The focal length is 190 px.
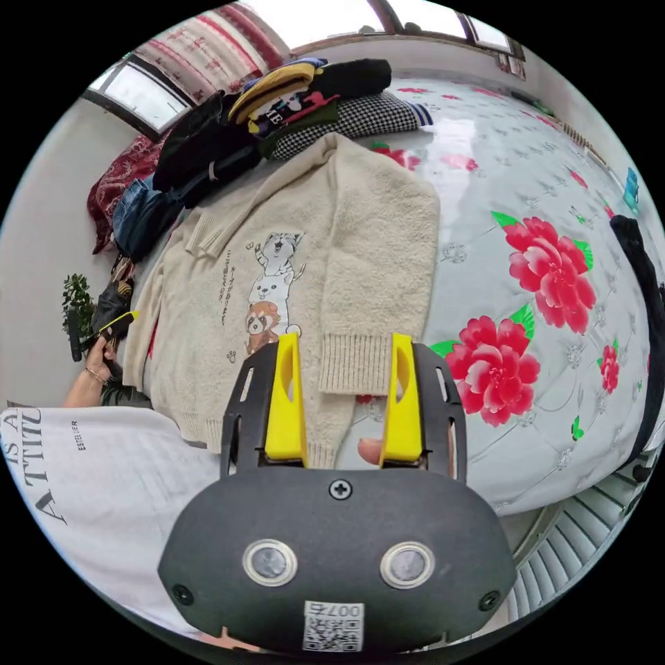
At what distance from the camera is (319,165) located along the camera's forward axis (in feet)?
0.89

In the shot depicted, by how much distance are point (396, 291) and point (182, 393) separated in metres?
0.37

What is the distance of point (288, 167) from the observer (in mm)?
267

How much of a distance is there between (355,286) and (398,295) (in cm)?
4.7

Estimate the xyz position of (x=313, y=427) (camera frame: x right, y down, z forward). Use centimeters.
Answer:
(-2.0, 9.3, 19.4)

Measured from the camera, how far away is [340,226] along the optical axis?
0.721ft

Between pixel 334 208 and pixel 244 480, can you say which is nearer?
pixel 244 480

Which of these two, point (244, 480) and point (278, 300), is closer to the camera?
point (244, 480)

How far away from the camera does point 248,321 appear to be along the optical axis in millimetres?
252

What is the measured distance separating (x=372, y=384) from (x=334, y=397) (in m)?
0.04

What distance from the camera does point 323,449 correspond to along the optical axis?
0.608 feet

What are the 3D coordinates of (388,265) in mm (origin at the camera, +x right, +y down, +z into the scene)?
(62, -80, 199)

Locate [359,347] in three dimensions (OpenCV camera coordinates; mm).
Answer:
(26, 8, 188)

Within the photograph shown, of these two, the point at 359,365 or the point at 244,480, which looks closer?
the point at 244,480

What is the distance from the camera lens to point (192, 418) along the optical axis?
25.4cm

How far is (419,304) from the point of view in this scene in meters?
0.18

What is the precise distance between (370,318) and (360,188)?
193 millimetres

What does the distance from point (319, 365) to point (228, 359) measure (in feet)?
0.46

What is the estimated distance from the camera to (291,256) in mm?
252

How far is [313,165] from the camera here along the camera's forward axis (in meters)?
0.27

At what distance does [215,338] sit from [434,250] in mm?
323
